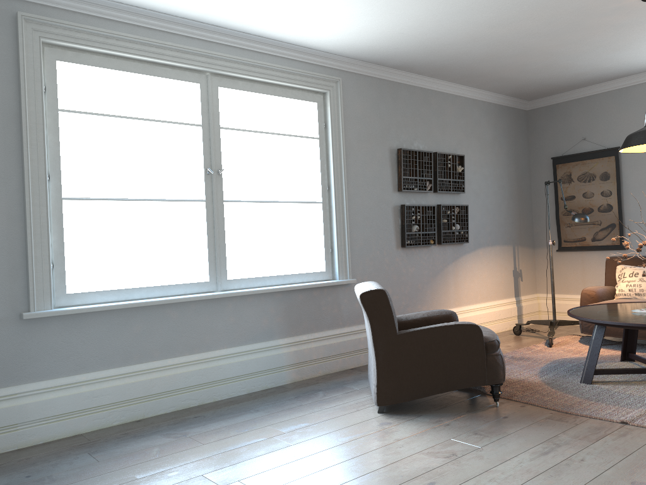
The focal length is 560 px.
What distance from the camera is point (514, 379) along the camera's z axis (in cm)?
413

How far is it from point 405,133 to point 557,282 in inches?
112

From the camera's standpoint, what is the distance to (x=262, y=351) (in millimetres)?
4333

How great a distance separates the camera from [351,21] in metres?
4.17

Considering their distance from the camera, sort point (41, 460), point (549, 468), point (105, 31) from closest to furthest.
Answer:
point (549, 468) < point (41, 460) < point (105, 31)

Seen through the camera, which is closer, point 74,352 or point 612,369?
point 74,352

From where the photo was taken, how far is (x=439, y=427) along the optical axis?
3.23m

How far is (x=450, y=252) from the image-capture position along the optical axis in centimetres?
592

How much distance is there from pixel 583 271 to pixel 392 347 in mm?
4001

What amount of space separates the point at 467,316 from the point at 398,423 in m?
2.87

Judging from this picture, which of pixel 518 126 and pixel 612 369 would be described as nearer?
pixel 612 369

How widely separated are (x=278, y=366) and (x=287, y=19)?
2622 mm

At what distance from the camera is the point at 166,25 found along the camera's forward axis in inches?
155

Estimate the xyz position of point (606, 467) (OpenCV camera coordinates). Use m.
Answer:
(1.30, 1.05, 2.56)

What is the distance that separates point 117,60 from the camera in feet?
12.4

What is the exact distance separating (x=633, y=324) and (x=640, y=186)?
10.1 feet

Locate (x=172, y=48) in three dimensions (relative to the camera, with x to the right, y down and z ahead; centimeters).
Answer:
(-106, -134, 396)

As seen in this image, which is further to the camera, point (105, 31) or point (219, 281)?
point (219, 281)

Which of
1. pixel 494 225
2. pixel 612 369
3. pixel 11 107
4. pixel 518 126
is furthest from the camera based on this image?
pixel 518 126

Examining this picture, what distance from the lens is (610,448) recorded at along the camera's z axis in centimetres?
279

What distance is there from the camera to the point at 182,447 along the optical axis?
3.11m

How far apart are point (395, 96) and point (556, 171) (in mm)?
2496

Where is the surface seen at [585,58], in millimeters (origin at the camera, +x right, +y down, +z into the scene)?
(2503, -1717, 5329)
